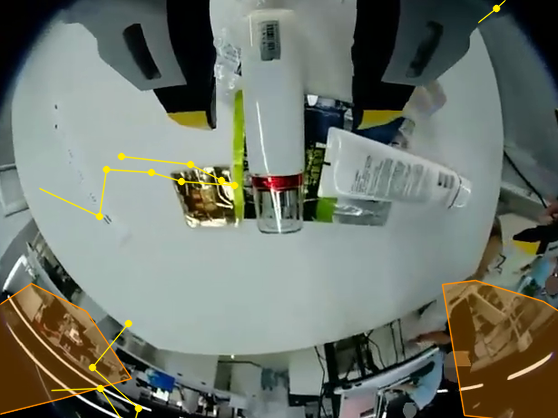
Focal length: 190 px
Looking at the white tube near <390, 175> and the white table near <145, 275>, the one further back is the white table.
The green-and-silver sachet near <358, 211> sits one hundred eighty-six millimetres from the camera.
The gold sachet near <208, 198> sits one hundred eighty-two millimetres from the camera.
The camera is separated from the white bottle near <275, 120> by one hundred eleven millimetres.
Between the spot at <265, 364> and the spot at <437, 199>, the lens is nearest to the spot at <437, 199>.
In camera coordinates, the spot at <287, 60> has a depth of ninety-two millimetres.
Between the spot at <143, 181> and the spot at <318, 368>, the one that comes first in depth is the spot at <143, 181>.
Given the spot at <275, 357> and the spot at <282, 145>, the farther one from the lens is the spot at <275, 357>.
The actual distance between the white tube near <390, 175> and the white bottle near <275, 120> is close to one hundred eight millimetres.
